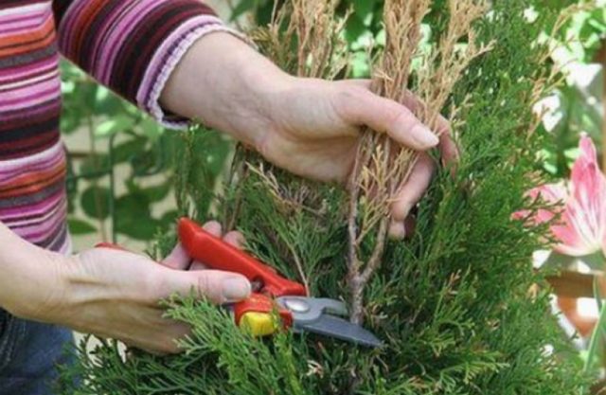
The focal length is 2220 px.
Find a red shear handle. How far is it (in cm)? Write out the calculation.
Pixel: (233, 260)
Opposite edges: (179, 231), (304, 296)
Apparent size = sqrt((304 - 179)**2 + (296 - 231)**2) = 141 px
Actual size ~ 9.3 cm
Distance = focal length * actual size / apparent size = 2220 * 9.3 / 141 = 146.4 cm
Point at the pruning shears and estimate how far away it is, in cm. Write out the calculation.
Pixel: (270, 292)
Opposite edges: (99, 243), (378, 346)
Apparent size = sqrt((378 - 99)**2 + (346 - 243)**2) = 297 px
Actual size ~ 19.0 cm
Distance = focal length * actual size / apparent size = 2220 * 19.0 / 297 = 142.0 cm
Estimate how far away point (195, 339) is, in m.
1.417
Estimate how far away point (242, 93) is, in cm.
157.0
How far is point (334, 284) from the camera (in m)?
1.475
